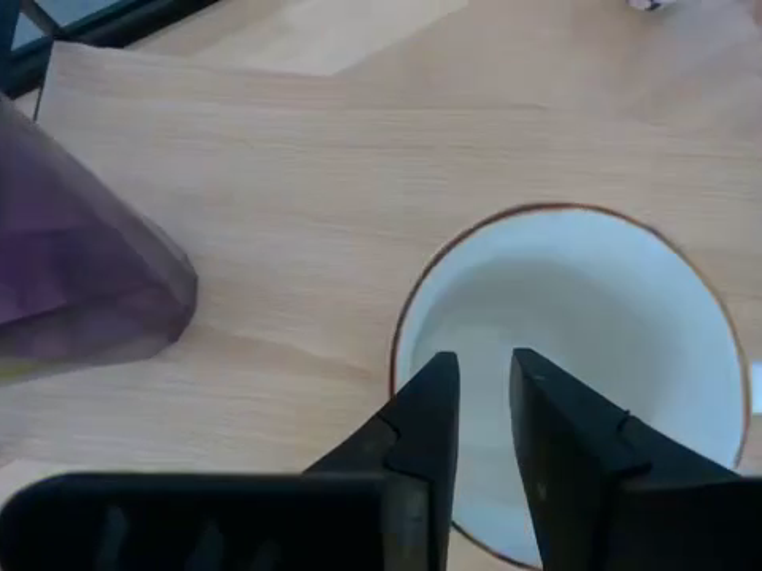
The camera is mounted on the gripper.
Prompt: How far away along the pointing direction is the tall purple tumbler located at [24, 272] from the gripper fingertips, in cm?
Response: 1.0 cm

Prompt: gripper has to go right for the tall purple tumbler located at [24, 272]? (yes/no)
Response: no

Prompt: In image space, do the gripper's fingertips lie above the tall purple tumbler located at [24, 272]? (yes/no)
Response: no

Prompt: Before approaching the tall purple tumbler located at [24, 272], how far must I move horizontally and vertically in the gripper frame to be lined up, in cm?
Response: 9.9 cm left, then 2.1 cm up

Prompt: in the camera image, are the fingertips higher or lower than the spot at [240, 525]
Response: higher

